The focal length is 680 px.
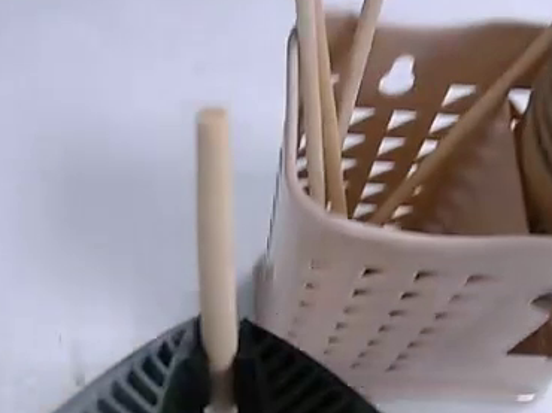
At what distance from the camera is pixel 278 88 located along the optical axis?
365mm

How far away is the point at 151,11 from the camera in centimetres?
37.5

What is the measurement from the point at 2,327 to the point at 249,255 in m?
0.115

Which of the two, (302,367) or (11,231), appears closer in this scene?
(302,367)

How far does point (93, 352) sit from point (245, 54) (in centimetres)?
17.9

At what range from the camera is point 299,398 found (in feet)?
0.362

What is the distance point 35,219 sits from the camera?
1.025 ft

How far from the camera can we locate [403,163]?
264 millimetres

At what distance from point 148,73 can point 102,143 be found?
0.161 ft

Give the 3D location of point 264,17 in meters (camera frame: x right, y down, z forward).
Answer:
(-0.006, -0.107, 0.384)

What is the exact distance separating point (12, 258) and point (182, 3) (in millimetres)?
172

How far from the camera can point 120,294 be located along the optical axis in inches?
11.91

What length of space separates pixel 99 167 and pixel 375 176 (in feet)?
0.455

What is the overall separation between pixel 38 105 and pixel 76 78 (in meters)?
0.025

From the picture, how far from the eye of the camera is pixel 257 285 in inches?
12.27

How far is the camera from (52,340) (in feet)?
0.949

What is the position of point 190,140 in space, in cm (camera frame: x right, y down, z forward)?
(-4.4, -3.4, 34.5)

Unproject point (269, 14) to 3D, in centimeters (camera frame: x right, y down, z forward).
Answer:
(-0.4, -10.9, 38.6)

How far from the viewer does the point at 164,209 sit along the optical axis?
12.76 inches
